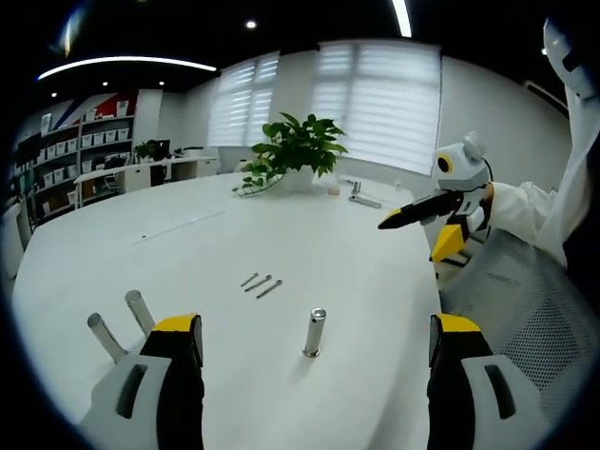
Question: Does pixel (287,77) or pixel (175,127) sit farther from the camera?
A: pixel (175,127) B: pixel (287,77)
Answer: A

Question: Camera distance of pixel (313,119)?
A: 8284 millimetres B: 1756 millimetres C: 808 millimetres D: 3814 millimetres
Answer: C

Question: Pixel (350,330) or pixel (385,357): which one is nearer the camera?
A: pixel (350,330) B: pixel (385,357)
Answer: B

